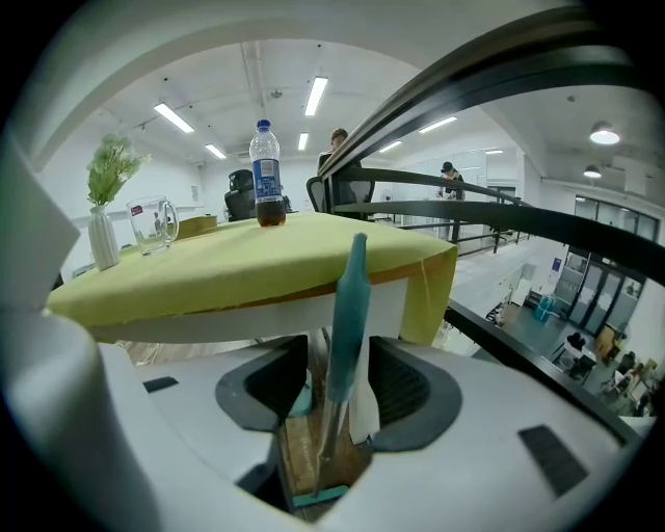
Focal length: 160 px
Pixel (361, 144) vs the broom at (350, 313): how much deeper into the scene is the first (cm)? It's 29.6 cm deeper.
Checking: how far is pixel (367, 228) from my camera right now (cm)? It's 17.6 cm away.
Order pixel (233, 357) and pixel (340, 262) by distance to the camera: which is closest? Pixel (233, 357) is in front.
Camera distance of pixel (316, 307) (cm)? Close to 10.6 cm.
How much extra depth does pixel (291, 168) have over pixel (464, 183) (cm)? About 397.2 cm.
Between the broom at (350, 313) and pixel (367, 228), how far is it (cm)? That's roughly 11.0 cm.
